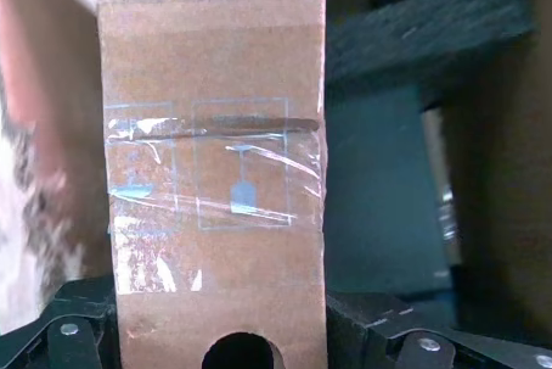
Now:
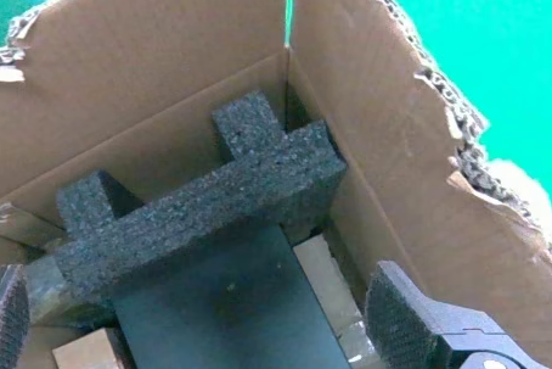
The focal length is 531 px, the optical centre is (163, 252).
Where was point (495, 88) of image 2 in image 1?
out of view
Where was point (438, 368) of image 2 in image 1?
on the gripper
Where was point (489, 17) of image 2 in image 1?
out of view
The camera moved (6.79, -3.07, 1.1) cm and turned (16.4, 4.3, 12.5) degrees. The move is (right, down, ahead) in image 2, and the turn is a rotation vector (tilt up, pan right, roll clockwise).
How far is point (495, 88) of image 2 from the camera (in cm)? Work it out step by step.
Same point in image 1: out of view, so can't triangulate
Depth ≈ 38.3 cm
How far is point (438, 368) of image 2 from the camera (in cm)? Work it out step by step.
Same point in image 1: it moves with the camera, so can't triangulate
Depth ≈ 11.9 cm
